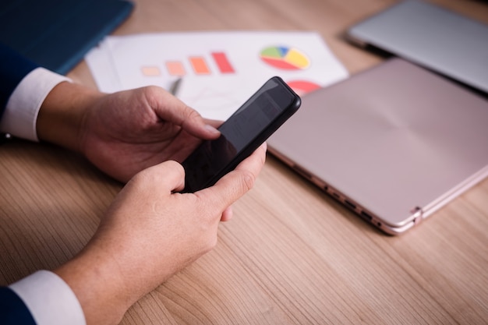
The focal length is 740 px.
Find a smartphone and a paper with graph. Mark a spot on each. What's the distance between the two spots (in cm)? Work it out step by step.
Smartphone: at (241, 134), depth ≈ 63.1 cm
Paper with graph: at (214, 64), depth ≈ 83.1 cm
Difference in the image plane ≈ 9.2 cm
Depth difference = 83.1 - 63.1 = 20.0 cm
Straight-line distance = √(difference in the image plane² + depth difference²) = √(9.2² + 20.0²) = 22.0 cm
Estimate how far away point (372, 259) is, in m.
0.634
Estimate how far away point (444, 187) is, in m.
0.669
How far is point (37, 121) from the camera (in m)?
0.698
